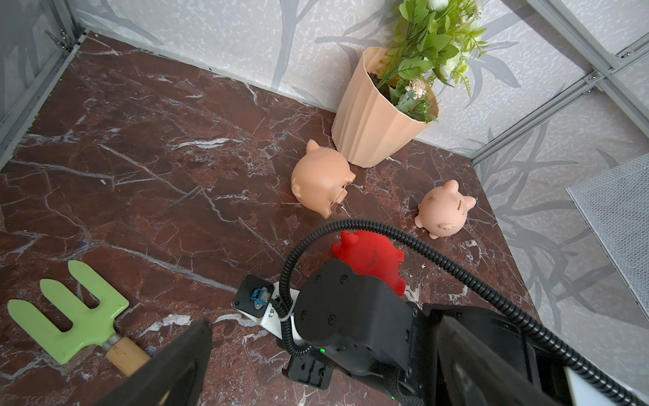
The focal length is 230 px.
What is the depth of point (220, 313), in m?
0.320
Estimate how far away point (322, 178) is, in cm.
38.6
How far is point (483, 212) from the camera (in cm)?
75.1
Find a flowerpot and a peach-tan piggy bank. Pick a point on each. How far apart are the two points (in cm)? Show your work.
Flowerpot: pixel (373, 130), depth ≈ 46.1 cm
Peach-tan piggy bank: pixel (321, 176), depth ≈ 38.6 cm
Difference across the image ≈ 14.2 cm
Depth difference = 46.1 - 38.6 = 7.5 cm
Total distance = √(difference across the image² + depth difference²) = √(14.2² + 7.5²) = 16.1 cm
